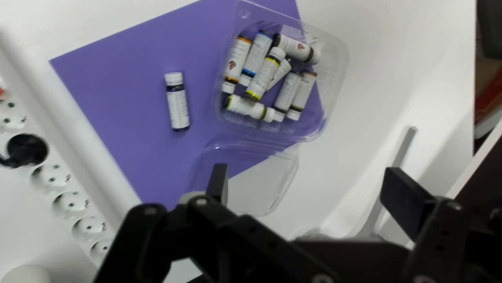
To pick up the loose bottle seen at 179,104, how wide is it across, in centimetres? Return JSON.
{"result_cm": 2.6}
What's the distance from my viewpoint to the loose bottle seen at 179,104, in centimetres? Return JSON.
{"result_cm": 38.2}
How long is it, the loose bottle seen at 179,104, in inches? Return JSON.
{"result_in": 3.0}
